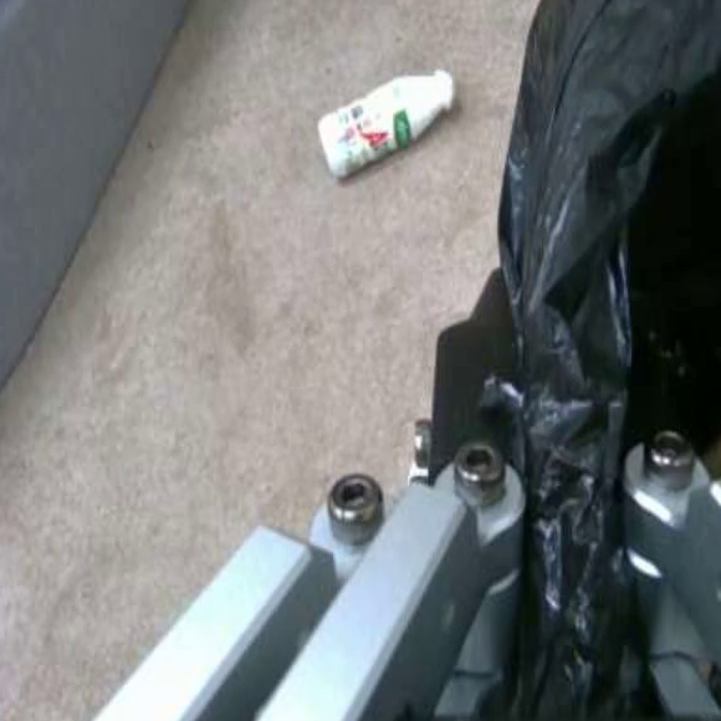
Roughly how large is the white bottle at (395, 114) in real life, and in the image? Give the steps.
Physical size ≈ 14.5 cm
Endpoints: (325, 152), (453, 85)
Apparent size = √((453 − 325)² + (152 − 85)²) = 144 px
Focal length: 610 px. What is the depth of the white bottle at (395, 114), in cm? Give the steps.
Depth = focal length × physical size ÷ apparent size = 610 × 14.5 ÷ 144 = 61.4 cm
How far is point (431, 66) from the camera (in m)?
0.718
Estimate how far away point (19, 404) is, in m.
0.584
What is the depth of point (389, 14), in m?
0.777
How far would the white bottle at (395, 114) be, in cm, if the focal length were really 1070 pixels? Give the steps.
Depth = focal length × physical size ÷ apparent size = 1070 × 14.5 ÷ 144 = 107.7 cm
